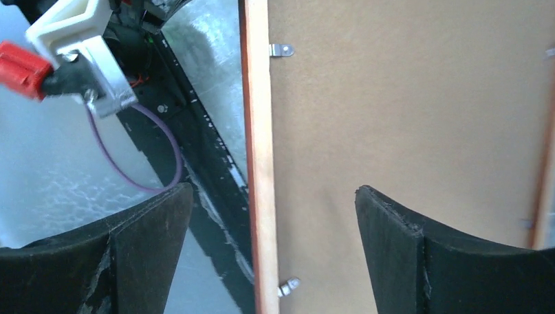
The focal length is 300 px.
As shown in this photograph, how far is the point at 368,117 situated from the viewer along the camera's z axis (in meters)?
0.235

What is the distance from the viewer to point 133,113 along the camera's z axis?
0.433m

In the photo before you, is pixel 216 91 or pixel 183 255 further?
pixel 183 255

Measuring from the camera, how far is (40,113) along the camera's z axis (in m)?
0.477

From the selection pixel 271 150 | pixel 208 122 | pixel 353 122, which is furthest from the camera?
pixel 208 122

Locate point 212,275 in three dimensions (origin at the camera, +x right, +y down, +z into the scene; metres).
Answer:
(-0.101, 0.184, 0.467)

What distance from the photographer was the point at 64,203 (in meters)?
0.508

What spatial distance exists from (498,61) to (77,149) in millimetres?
569

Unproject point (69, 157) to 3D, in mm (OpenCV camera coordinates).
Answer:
(-333, 1, 483)

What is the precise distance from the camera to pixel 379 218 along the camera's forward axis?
11.1cm

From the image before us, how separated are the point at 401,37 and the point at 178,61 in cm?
29.4

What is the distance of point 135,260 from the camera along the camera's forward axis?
0.094 metres

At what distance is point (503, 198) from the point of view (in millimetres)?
302

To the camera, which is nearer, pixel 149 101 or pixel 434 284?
pixel 434 284

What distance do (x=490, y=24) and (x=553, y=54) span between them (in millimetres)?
96

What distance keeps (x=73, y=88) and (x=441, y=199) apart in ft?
0.951

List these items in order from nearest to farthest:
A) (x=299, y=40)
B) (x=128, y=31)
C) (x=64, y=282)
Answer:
(x=64, y=282) < (x=299, y=40) < (x=128, y=31)

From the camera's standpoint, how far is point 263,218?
184mm

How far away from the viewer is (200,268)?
0.470m

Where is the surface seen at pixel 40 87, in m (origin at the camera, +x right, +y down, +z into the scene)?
(-0.108, -0.032, 0.136)

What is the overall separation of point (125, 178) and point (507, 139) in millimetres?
500

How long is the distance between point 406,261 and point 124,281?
83 mm

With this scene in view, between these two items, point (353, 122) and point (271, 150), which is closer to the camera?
point (271, 150)
